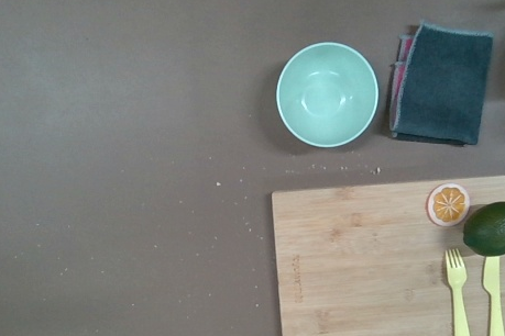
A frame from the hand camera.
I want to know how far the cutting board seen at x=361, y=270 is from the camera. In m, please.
0.579 metres from the camera.
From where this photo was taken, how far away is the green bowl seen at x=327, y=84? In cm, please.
Looks like 53.4 centimetres.
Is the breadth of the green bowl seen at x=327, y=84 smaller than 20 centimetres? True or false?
true
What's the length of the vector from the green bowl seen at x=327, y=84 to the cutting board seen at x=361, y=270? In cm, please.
It comes to 25.0 centimetres.
